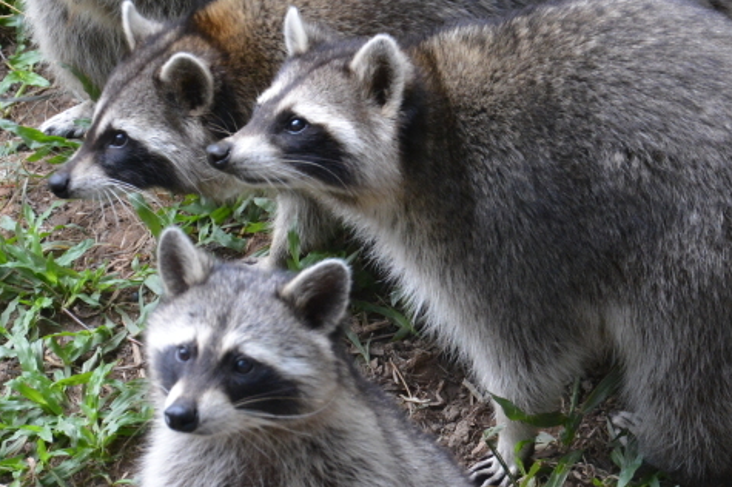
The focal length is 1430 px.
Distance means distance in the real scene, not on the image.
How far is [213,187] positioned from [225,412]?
1876 mm

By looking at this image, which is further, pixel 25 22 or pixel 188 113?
pixel 25 22

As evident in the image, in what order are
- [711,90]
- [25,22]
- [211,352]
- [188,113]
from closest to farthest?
[211,352]
[711,90]
[188,113]
[25,22]

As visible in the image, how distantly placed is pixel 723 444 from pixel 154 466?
166 centimetres

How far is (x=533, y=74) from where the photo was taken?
4.25m

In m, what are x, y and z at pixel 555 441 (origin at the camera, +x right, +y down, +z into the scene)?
(0.61, 0.64, 4.57)

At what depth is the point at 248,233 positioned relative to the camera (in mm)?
5369

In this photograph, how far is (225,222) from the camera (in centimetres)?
540

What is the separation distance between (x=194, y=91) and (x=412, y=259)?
98cm

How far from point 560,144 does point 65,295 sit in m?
1.93

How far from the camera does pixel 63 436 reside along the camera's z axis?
15.3 feet

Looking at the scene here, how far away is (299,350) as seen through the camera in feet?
11.3

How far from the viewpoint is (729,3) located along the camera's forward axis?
4.80m

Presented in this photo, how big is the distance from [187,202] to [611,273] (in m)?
1.87

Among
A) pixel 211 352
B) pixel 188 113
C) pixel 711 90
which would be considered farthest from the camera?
pixel 188 113

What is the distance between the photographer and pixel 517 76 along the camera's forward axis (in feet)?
14.0

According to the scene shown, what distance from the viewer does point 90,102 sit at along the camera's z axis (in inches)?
223

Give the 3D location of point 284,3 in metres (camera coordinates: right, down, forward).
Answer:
(-0.28, -0.82, 4.96)

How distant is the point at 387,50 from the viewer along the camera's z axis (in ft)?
13.8

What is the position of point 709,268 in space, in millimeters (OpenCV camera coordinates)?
(967, 71, 3987)

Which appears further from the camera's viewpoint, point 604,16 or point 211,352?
point 604,16

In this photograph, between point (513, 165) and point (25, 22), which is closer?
point (513, 165)

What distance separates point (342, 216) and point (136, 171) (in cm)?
77
